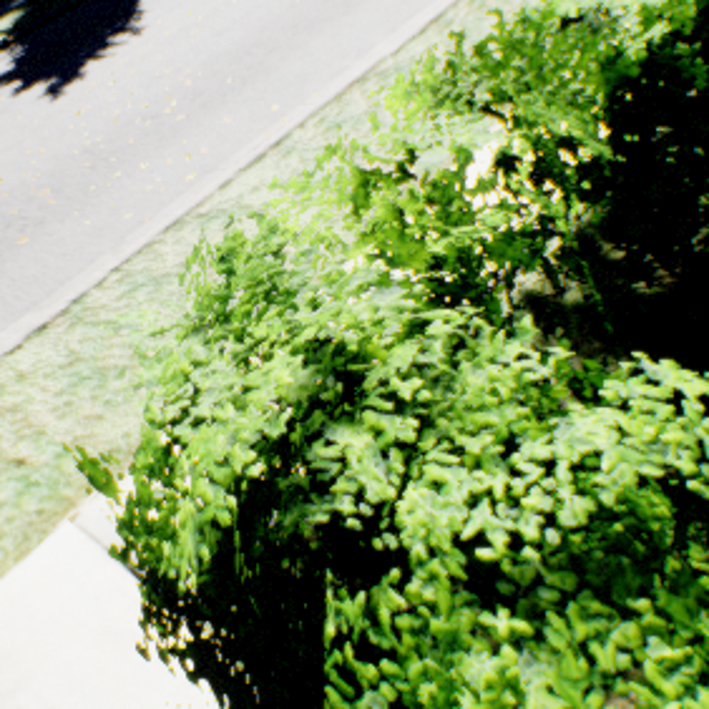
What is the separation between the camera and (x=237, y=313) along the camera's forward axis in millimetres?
3796

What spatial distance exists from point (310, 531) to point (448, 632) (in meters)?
2.07

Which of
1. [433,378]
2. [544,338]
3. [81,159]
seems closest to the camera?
[433,378]

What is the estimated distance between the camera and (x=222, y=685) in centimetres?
298

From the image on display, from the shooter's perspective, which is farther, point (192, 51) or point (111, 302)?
point (192, 51)

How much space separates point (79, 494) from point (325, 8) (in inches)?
316

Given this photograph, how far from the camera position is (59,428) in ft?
17.6

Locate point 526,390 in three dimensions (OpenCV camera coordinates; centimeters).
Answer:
(46, 9, 241)

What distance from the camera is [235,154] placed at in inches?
316

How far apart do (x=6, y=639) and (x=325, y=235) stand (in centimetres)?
274

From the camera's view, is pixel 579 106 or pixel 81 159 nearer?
pixel 579 106

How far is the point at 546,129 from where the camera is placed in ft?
12.1

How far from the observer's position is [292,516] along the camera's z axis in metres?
2.31

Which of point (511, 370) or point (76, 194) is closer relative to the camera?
point (511, 370)

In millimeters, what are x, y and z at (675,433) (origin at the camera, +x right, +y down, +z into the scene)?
(736, 172, 2089)

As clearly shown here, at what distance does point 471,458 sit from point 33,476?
3.59 meters

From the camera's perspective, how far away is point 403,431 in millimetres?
2489

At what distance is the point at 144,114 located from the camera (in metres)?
9.44

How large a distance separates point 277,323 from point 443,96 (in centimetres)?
200

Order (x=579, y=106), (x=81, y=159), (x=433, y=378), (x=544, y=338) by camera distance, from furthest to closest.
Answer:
(x=81, y=159)
(x=544, y=338)
(x=579, y=106)
(x=433, y=378)

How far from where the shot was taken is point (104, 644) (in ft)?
13.4

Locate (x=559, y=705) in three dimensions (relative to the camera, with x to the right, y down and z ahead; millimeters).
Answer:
(405, 717, 1857)

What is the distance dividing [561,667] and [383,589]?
49cm
